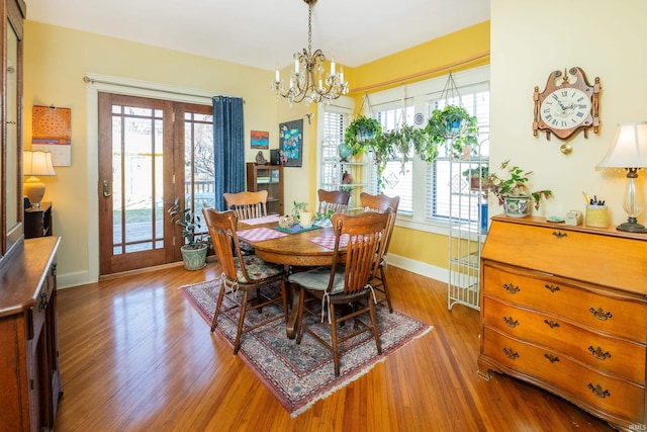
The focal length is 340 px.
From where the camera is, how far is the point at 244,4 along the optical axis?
299 cm

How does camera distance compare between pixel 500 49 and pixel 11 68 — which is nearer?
pixel 11 68

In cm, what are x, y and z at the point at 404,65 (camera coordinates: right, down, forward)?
(99, -183, 409)

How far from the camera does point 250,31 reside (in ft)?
11.8

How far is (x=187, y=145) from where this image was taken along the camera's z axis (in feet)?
14.5

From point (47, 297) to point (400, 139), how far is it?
347 centimetres

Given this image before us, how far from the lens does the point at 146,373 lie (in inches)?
83.7

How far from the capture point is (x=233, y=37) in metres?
3.76

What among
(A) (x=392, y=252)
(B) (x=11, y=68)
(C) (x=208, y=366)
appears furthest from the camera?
(A) (x=392, y=252)

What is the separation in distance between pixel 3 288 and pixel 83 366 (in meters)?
1.39

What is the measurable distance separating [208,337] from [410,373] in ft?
4.96

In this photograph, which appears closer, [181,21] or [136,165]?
[181,21]

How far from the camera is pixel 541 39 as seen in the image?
2.23 meters

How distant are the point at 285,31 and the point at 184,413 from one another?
11.5 ft

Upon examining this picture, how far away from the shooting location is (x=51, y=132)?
3.46 metres

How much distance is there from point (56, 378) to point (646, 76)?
3.62 m

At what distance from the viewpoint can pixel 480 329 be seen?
7.09ft

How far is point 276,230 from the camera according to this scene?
2898 millimetres

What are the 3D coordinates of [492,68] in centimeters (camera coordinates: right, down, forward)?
(126, -110, 249)

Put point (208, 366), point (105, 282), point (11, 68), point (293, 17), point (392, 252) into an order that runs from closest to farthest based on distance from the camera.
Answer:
point (11, 68)
point (208, 366)
point (293, 17)
point (105, 282)
point (392, 252)

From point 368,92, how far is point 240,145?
1921 mm

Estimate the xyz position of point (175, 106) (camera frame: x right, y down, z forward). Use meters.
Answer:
(-1.88, -1.38, 4.25)
